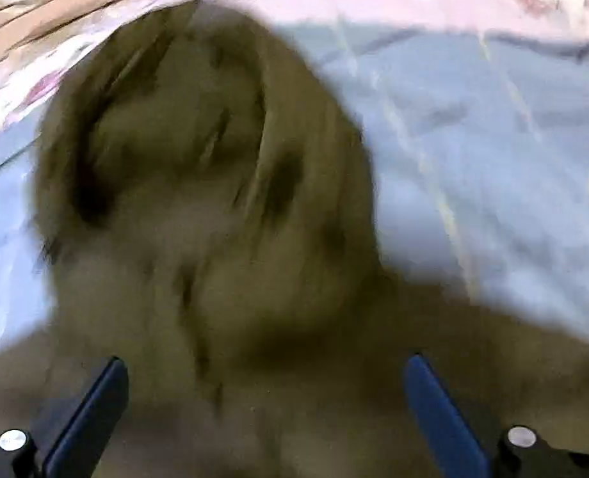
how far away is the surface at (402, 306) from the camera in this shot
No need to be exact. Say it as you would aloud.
Twenty-six centimetres.
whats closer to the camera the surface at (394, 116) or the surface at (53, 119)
The surface at (53, 119).
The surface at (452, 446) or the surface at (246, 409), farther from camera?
The surface at (246, 409).
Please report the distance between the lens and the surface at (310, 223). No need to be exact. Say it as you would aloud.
Twenty-five centimetres.
